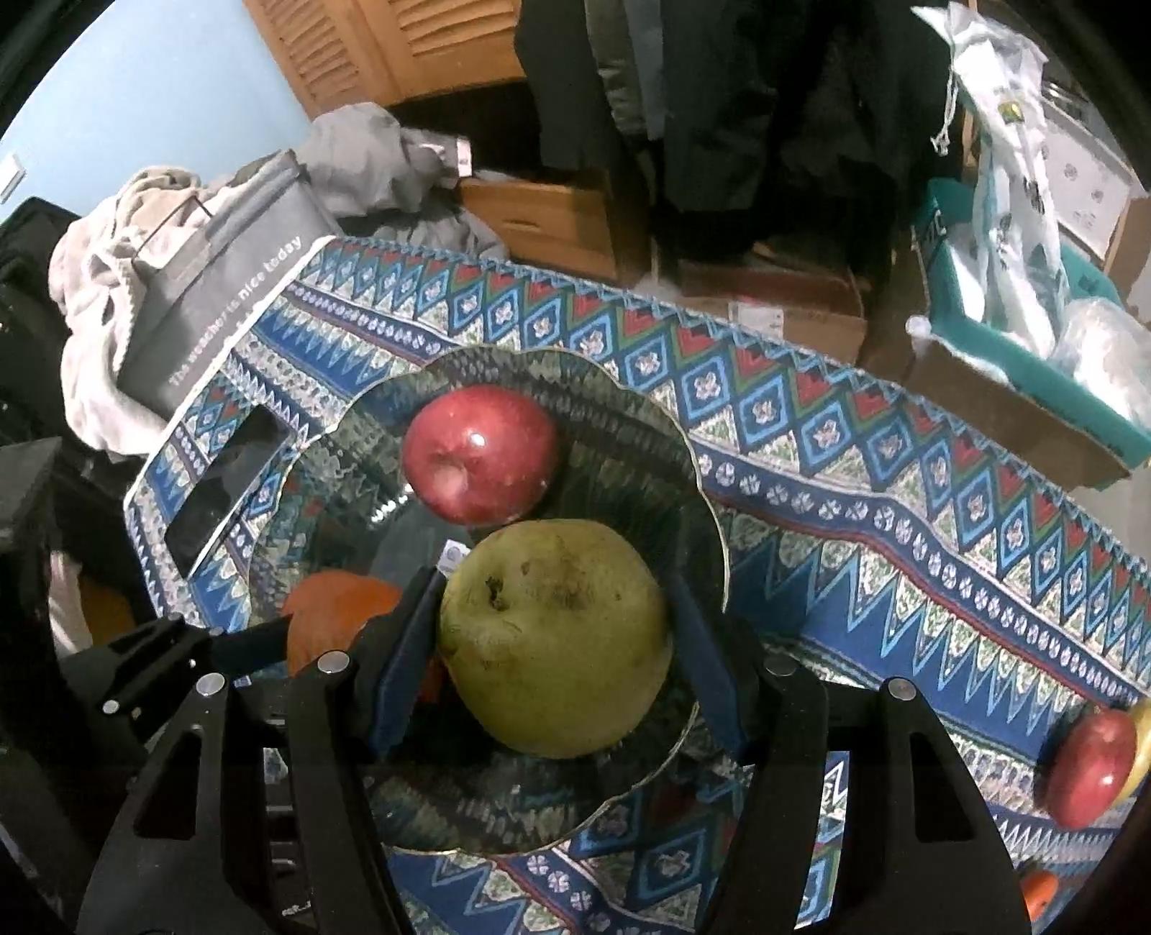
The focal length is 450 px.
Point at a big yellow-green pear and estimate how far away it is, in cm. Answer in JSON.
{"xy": [553, 615], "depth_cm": 9.4}
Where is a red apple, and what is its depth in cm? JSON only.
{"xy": [481, 449], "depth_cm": 19.4}
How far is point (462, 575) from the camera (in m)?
0.107
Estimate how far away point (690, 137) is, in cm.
31.9
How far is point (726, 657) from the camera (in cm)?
7.6
